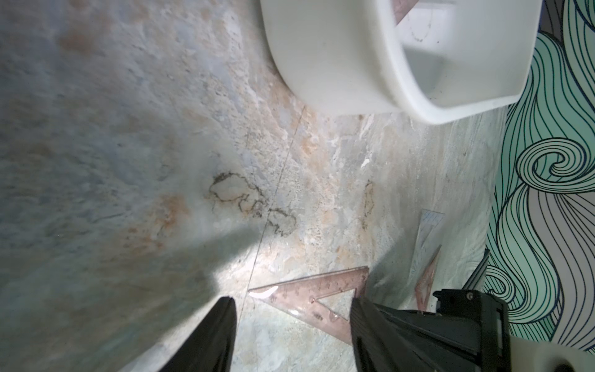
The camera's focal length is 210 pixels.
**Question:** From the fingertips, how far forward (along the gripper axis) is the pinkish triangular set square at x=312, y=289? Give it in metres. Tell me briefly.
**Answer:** About 0.039 metres along the axis.

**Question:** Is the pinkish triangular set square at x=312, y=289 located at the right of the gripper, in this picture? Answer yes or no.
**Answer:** yes

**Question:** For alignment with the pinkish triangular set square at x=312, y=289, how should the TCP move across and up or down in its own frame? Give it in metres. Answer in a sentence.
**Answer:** You'd move 0.013 metres right and 0.037 metres down.

